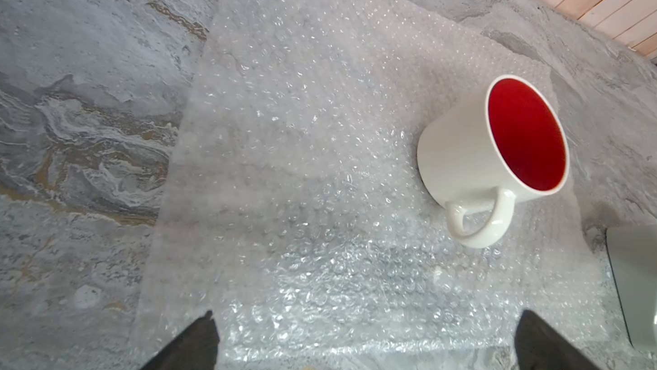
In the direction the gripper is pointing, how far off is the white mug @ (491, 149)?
11.8 cm
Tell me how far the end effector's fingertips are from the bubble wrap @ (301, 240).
11.2 cm
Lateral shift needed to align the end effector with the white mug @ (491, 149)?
right by 8.4 cm
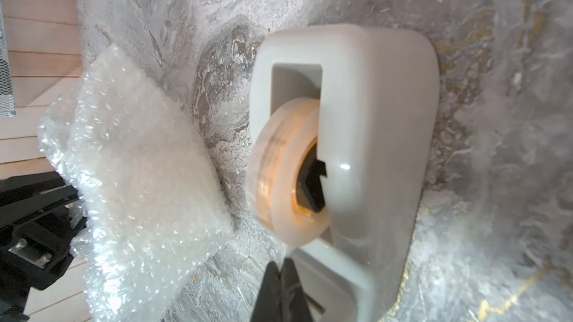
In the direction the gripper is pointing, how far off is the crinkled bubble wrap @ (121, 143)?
8.9 cm
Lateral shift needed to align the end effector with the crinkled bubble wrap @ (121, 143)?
left by 10.9 cm
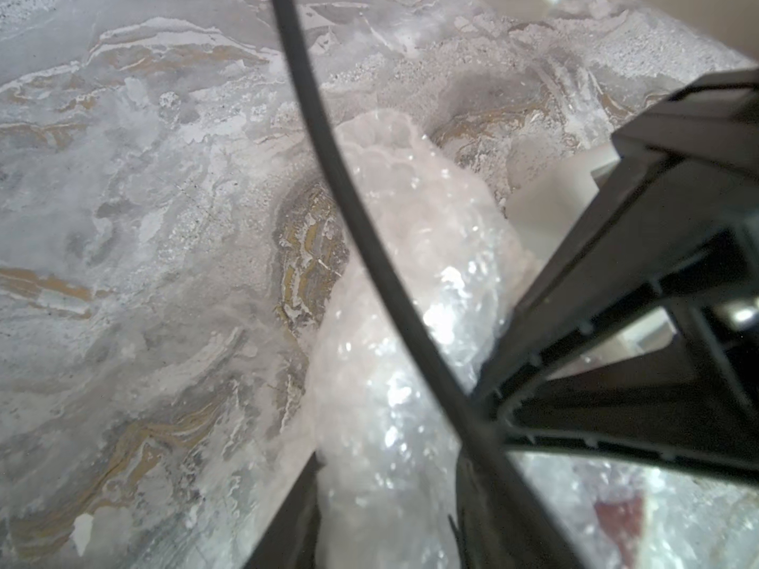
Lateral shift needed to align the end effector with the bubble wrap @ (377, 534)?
left by 0.4 cm
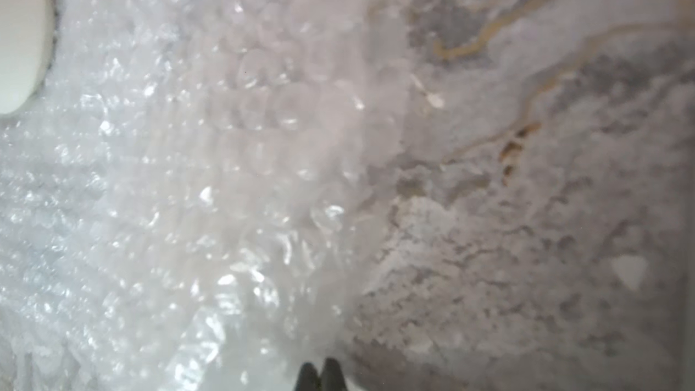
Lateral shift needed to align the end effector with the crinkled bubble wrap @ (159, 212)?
left by 5.9 cm
